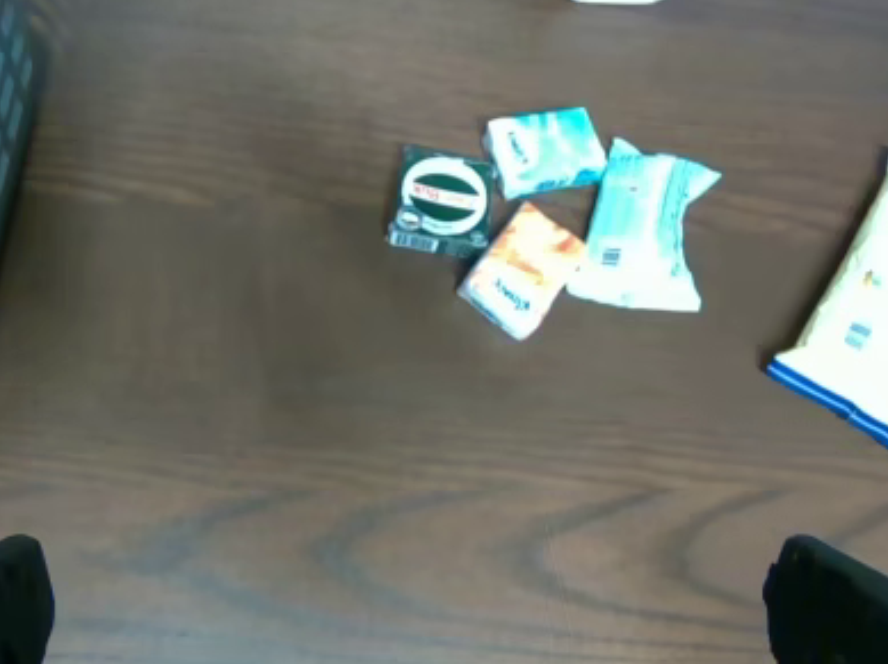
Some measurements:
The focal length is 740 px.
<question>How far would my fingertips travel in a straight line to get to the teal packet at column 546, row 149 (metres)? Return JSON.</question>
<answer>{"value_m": 0.436}</answer>
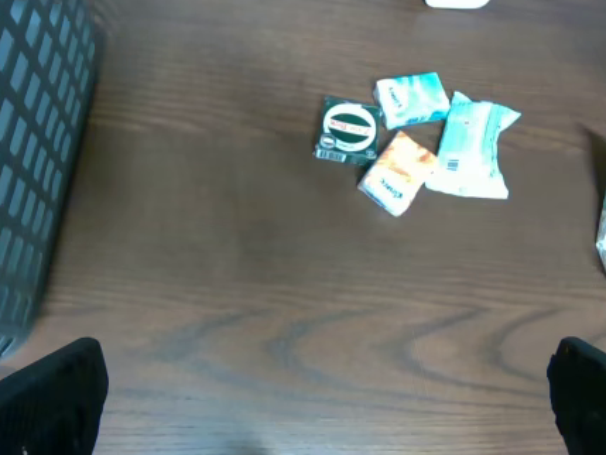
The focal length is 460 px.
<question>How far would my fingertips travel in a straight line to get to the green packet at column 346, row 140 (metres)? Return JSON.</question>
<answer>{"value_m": 0.393}</answer>
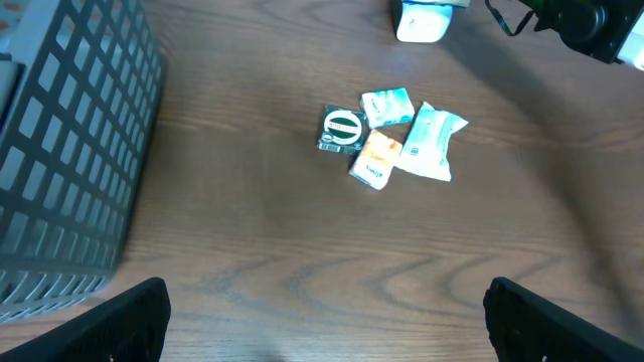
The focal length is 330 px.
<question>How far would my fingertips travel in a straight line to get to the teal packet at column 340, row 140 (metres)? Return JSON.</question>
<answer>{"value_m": 0.389}</answer>
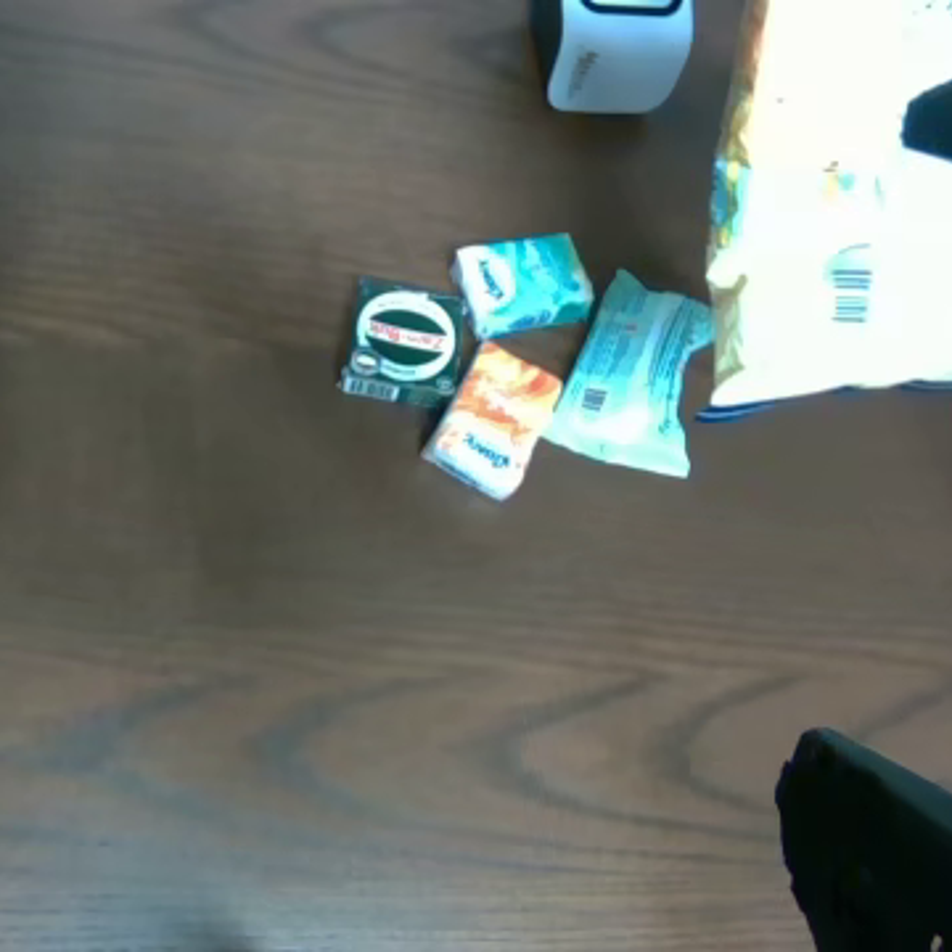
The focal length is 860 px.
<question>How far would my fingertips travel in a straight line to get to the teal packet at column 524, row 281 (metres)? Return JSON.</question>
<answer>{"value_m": 0.437}</answer>
